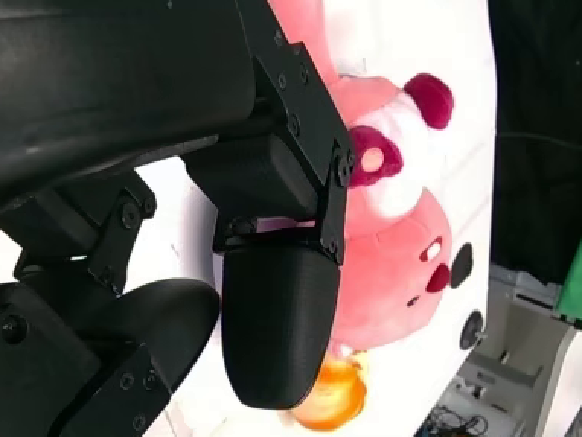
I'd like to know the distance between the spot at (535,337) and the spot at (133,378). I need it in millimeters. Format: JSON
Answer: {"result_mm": 3633}
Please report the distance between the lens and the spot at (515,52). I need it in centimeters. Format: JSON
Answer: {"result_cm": 88.9}
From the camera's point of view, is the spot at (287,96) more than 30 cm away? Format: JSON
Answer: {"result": false}
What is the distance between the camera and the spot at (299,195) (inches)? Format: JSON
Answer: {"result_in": 5.3}
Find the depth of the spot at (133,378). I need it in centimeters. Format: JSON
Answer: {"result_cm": 10.3}
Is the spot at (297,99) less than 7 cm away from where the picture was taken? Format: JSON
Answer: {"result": false}
